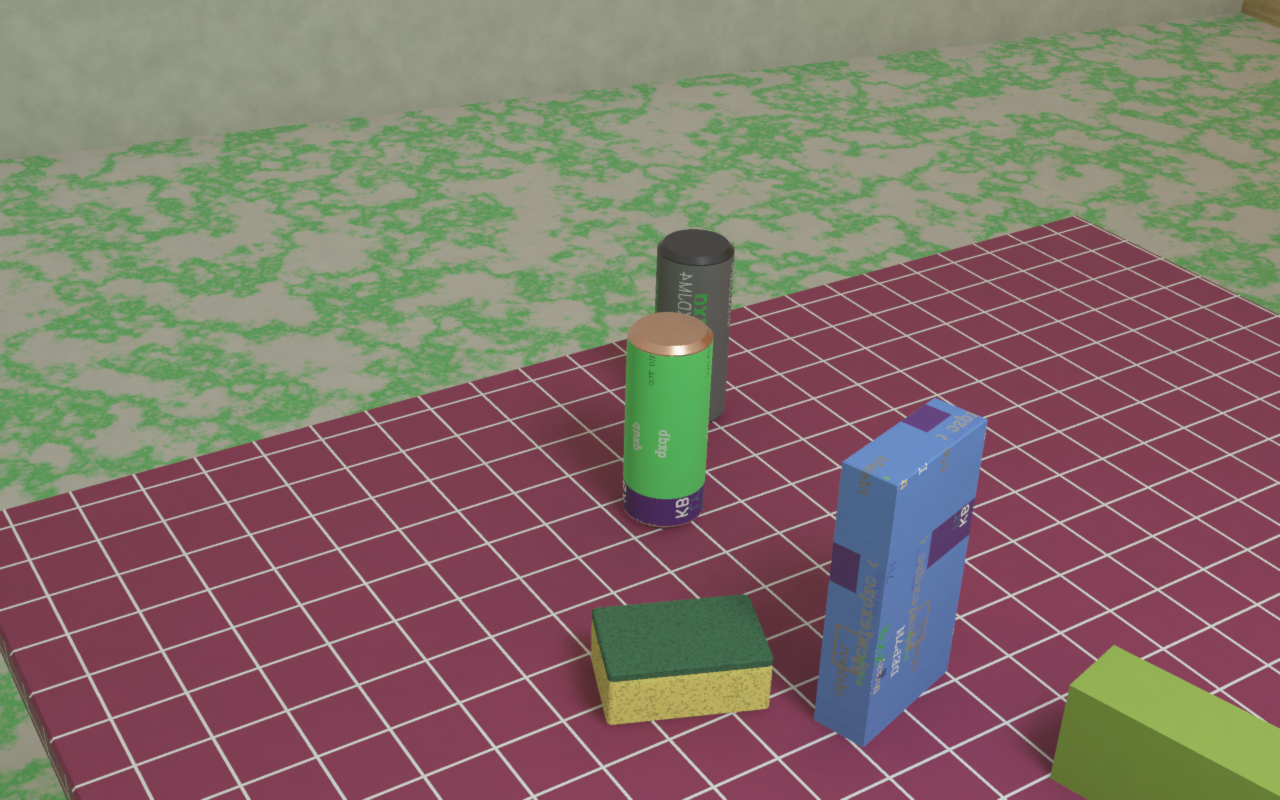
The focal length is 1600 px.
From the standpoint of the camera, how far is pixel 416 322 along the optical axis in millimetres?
2620

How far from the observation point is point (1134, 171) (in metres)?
3.278

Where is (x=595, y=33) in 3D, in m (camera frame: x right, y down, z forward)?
(-0.098, -0.811, 3.545)

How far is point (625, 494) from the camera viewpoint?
3.399ft

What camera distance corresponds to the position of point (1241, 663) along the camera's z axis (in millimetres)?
933

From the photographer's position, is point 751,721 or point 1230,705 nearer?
point 1230,705

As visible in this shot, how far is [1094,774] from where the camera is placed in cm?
82.5

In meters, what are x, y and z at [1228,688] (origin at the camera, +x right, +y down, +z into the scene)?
(0.335, 0.164, 0.914)

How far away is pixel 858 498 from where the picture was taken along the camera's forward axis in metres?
0.796

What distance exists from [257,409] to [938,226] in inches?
52.78

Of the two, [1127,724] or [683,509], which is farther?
[683,509]

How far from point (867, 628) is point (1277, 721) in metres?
0.253

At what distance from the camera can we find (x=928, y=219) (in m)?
3.039

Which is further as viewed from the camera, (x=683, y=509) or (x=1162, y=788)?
(x=683, y=509)

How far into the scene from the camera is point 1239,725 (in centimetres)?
79.2

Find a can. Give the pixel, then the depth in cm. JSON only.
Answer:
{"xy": [666, 419], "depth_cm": 98.7}

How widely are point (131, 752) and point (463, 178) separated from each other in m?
2.385

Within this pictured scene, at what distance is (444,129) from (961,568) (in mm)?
2643
